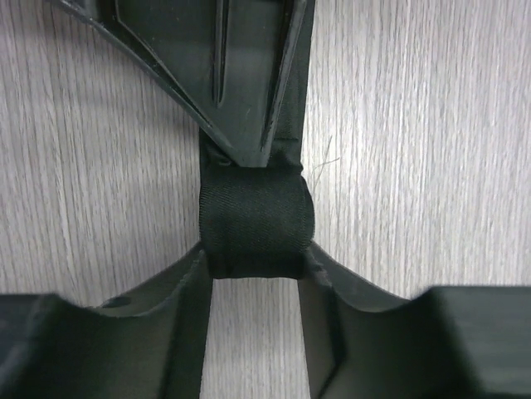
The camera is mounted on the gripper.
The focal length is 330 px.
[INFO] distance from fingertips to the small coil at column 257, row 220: 3.3 centimetres.
